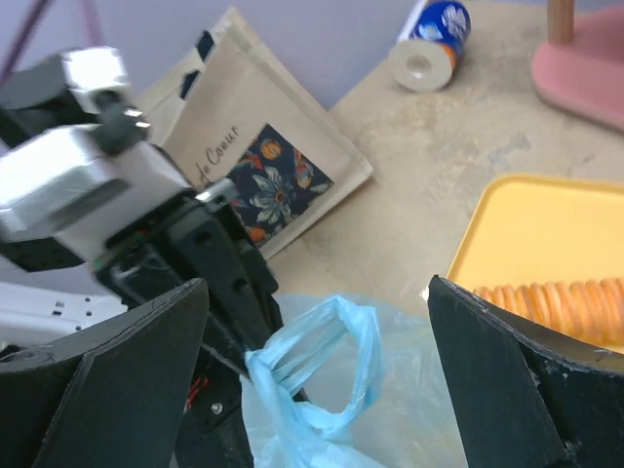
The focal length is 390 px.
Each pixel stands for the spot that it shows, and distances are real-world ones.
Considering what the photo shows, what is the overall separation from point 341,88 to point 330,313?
2.183 feet

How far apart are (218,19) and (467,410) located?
64.9cm

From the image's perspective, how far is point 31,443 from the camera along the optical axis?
0.203 ft

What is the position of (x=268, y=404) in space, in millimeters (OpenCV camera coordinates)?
(-25, 80, 186)

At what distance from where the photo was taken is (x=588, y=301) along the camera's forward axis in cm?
33.8

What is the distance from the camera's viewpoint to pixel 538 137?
0.49 m

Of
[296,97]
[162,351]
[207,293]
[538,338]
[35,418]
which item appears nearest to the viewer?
[35,418]

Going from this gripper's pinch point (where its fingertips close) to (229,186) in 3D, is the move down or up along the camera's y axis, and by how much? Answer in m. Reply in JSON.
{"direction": "up", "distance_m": 0.045}

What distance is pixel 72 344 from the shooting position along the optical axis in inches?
3.27

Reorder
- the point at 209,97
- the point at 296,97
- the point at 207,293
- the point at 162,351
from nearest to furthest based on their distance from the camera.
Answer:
the point at 162,351, the point at 207,293, the point at 209,97, the point at 296,97

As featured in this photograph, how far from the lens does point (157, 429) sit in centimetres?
10.4

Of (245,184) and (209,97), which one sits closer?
(209,97)

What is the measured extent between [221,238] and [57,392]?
0.401 ft

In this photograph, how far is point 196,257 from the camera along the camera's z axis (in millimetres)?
181

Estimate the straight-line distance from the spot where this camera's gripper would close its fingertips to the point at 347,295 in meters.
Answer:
0.35

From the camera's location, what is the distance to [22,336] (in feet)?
1.24

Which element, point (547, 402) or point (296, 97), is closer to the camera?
point (547, 402)

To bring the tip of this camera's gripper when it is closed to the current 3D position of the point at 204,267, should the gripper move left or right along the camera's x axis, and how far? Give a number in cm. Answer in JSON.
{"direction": "left", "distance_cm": 5.4}

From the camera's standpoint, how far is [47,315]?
1.278 feet

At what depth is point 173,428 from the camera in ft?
0.37

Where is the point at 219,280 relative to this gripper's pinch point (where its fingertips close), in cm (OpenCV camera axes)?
(-4.8, 0.2, 3.9)

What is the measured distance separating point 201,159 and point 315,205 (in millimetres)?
178

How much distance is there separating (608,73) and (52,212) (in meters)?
0.58

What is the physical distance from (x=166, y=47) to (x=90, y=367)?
2.037ft

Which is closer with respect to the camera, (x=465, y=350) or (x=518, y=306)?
(x=465, y=350)

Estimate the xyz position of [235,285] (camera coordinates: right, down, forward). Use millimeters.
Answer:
(-43, 23, 195)

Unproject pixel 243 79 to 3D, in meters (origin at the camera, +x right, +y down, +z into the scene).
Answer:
(-0.088, -0.185, 0.440)
